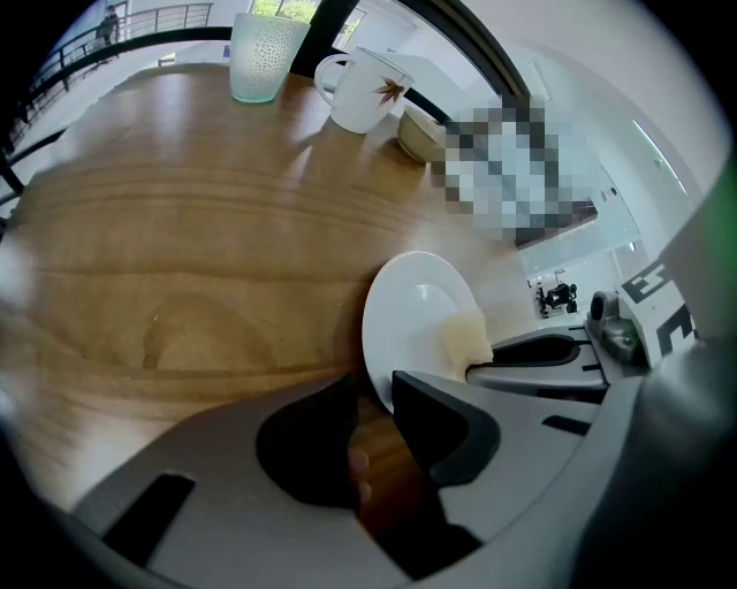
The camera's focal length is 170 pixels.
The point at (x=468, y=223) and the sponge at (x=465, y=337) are 8.8 in apart.
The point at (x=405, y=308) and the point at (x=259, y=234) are 4.6 in apart.
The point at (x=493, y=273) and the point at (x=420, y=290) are 8.3 in apart.
